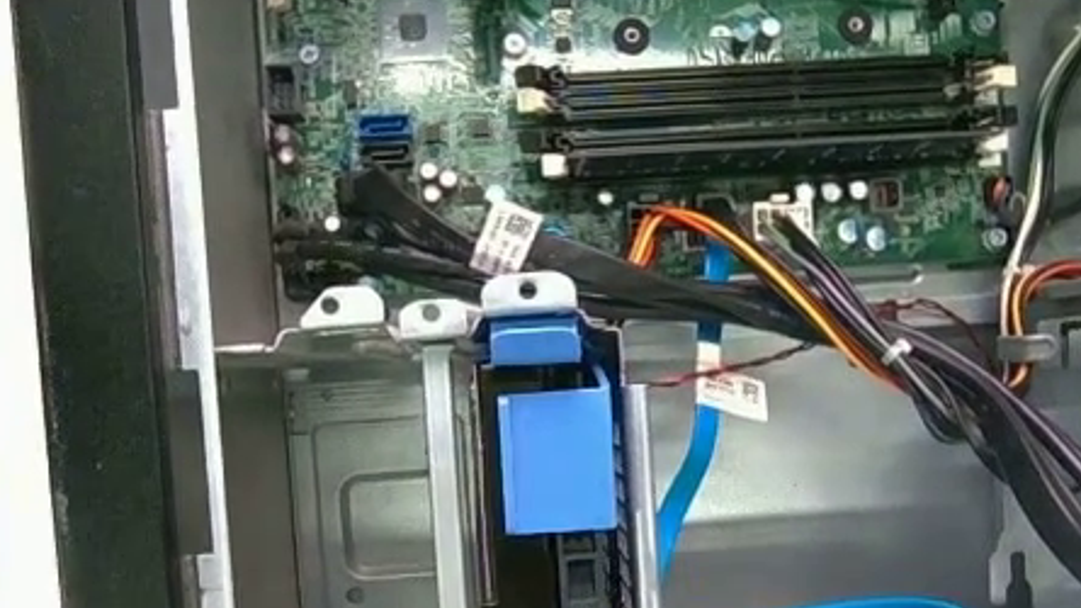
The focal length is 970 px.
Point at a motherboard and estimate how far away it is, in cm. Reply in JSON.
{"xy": [584, 18], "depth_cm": 31.7}
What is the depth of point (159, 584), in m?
0.16
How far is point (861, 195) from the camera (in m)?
0.31
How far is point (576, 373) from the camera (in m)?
0.19
